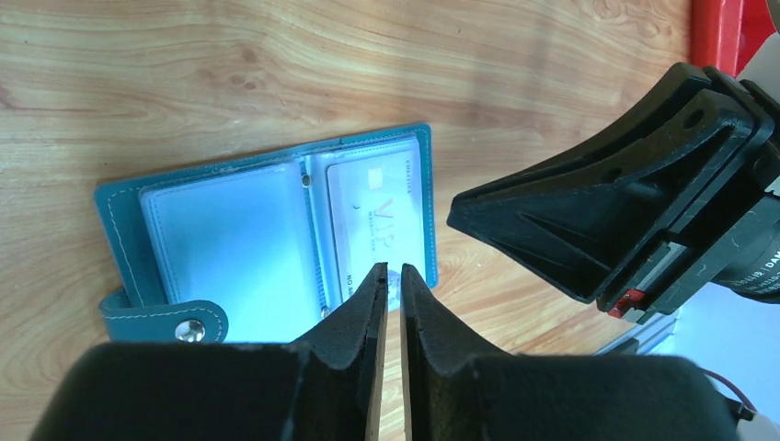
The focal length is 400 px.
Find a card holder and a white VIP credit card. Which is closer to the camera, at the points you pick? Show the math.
Card holder: at (247, 236), depth ≈ 16.5 cm
White VIP credit card: at (374, 192), depth ≈ 20.2 cm
Depths: 16.5 < 20.2
Closer: card holder
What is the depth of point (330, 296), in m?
0.199
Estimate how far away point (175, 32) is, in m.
0.141
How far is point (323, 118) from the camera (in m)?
0.185
